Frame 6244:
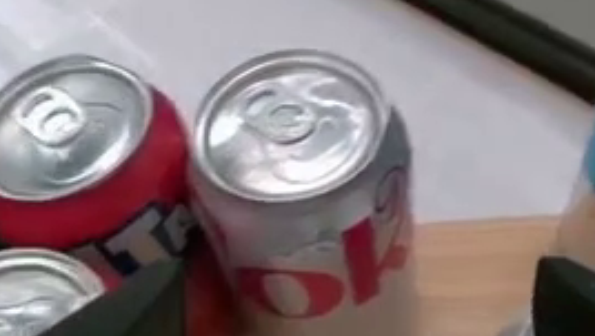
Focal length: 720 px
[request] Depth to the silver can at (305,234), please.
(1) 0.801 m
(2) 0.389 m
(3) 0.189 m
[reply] (3)
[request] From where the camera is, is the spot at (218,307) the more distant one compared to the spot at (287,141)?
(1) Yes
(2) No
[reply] (1)
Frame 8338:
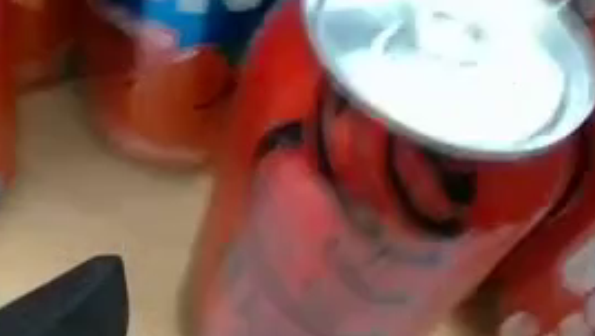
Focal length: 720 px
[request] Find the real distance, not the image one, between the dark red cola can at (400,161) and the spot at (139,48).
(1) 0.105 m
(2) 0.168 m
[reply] (1)
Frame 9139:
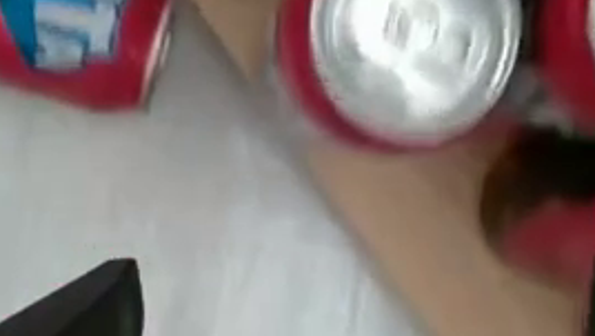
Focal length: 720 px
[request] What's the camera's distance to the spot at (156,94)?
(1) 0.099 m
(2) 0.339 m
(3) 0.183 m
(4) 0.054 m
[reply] (2)
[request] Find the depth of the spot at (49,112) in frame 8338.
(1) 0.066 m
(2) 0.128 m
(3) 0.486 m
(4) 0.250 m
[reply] (4)
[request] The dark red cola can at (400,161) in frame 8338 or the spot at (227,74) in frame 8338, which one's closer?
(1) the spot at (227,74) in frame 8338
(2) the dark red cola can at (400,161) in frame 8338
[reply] (2)
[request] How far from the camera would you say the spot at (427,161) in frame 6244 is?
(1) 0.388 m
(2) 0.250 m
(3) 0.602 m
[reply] (1)
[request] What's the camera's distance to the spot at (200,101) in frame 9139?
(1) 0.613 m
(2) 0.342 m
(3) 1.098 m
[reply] (2)
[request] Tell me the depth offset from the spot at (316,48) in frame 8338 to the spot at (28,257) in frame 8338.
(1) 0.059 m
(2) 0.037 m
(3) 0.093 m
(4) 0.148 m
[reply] (3)
